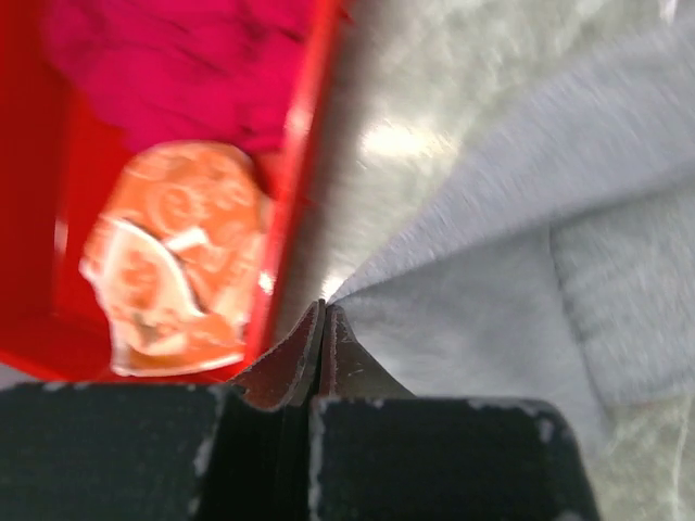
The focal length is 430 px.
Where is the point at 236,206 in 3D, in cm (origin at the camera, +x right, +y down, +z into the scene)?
(-9.6, -5.0, 37.3)

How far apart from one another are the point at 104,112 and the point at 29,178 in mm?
98

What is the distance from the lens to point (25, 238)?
415 mm

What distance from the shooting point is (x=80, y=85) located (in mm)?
388

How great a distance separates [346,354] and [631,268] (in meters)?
0.31

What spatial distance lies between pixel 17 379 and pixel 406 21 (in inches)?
20.71

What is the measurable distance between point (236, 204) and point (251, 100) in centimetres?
8.9

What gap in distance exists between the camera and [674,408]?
32.6cm

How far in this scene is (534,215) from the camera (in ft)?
0.99

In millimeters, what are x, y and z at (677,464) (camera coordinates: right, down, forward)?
(260, 158, 331)

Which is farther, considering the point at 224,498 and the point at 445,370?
the point at 445,370

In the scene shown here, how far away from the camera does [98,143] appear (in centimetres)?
41.8

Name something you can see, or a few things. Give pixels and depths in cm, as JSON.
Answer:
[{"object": "orange-and-white patterned cloth", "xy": [175, 262], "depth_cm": 39.3}]

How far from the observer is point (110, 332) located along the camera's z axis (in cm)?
44.4

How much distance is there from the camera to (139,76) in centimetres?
35.4

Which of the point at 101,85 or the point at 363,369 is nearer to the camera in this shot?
the point at 363,369

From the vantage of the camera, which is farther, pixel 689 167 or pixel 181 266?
pixel 181 266

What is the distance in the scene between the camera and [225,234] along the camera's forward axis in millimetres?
379
